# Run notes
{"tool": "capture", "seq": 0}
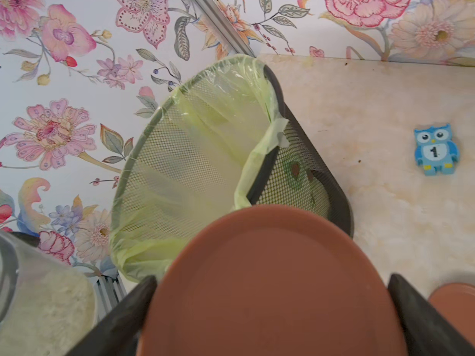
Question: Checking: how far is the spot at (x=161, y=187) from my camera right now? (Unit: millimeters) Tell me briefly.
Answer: Close to 349mm.

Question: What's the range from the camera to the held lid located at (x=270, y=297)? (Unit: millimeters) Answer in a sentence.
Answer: The held lid located at (x=270, y=297) sits about 87mm away.

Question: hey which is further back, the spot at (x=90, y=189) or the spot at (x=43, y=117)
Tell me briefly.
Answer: The spot at (x=90, y=189), by depth.

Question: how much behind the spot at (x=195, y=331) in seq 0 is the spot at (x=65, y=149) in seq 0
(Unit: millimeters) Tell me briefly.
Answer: 566mm, approximately.

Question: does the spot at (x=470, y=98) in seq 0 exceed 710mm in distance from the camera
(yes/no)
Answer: No.

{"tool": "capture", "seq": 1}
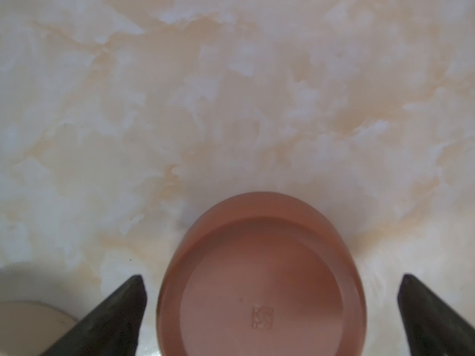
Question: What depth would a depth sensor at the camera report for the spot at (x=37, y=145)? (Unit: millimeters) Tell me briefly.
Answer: 120mm.

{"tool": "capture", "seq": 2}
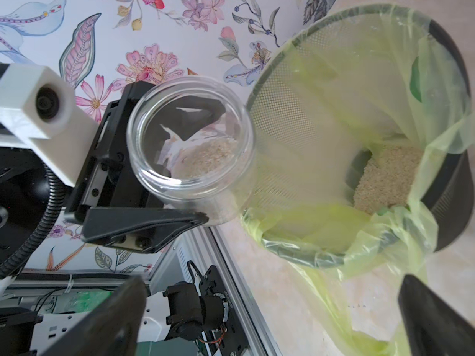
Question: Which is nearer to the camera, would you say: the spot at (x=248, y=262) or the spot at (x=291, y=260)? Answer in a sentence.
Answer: Pretty sure it's the spot at (x=291, y=260).

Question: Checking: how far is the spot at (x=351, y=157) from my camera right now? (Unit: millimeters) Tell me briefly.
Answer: 395mm.

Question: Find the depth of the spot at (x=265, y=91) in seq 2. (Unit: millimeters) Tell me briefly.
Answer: Around 305mm.

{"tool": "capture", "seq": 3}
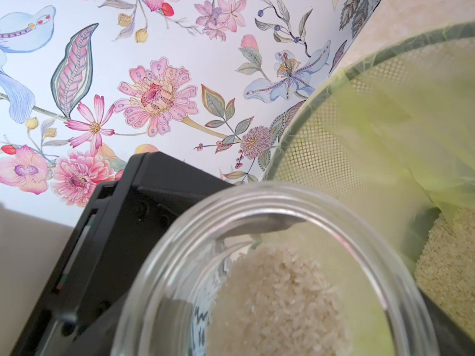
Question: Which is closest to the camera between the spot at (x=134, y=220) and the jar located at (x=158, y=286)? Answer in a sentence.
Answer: The closer one is the jar located at (x=158, y=286).

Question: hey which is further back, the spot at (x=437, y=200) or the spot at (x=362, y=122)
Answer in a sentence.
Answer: The spot at (x=437, y=200) is more distant.

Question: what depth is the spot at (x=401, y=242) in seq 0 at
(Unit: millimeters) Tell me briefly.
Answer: 342mm from the camera.

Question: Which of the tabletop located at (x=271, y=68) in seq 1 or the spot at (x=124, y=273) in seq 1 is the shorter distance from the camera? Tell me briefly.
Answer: The tabletop located at (x=271, y=68) in seq 1.

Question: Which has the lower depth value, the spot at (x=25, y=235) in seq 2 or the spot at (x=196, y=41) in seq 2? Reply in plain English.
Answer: The spot at (x=25, y=235) in seq 2, by the look of it.

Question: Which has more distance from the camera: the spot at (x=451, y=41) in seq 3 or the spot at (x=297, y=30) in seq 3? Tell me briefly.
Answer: Farther: the spot at (x=297, y=30) in seq 3

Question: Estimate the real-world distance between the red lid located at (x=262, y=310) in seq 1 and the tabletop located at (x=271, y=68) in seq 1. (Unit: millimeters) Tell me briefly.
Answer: About 91mm.

